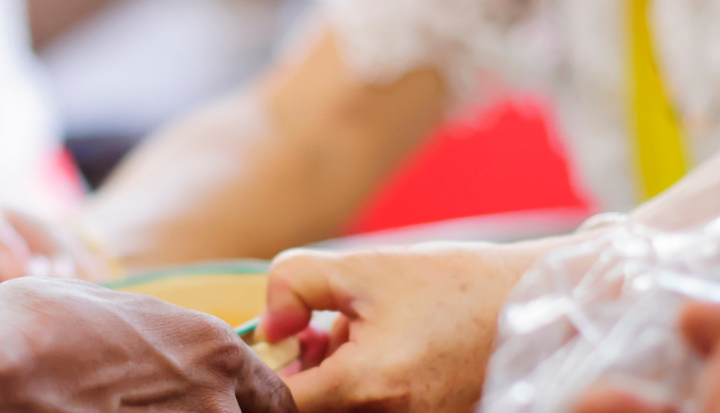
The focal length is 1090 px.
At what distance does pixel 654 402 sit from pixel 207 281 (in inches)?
13.9

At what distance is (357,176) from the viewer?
3.70 ft

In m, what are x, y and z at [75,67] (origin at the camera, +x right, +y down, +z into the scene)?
(-0.63, -0.31, 2.40)

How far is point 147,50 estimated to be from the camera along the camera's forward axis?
2408mm

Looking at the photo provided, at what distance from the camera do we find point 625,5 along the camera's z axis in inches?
39.0

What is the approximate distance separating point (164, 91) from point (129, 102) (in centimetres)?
8

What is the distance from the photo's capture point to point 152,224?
1.02 m

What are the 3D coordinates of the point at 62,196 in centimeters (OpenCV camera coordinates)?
(-41, -2, 149)

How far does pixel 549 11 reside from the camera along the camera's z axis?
1.09m

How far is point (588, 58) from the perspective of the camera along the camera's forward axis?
41.0 inches

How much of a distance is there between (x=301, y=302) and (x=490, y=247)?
0.39ft

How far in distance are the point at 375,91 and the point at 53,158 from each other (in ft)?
2.14

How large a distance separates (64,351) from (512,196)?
1.27 metres

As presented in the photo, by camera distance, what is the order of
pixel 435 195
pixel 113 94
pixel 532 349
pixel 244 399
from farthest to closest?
pixel 113 94 → pixel 435 195 → pixel 244 399 → pixel 532 349

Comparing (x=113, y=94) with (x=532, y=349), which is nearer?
(x=532, y=349)

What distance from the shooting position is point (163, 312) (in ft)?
1.62

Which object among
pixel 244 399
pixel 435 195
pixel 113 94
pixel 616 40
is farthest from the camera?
pixel 113 94

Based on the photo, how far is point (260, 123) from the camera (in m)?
1.12

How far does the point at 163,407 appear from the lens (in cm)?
48

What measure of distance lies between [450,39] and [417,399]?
0.55 metres

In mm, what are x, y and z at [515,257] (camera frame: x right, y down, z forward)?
(85, 29, 635)

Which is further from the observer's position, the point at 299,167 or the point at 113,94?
the point at 113,94

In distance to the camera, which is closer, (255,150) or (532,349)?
(532,349)
